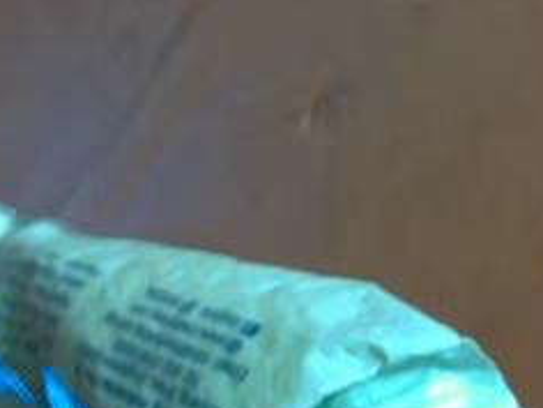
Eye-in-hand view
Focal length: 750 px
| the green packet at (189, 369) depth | 7.6 cm |
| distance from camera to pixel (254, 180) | 23.3 cm |
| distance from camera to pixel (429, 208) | 23.4 cm |
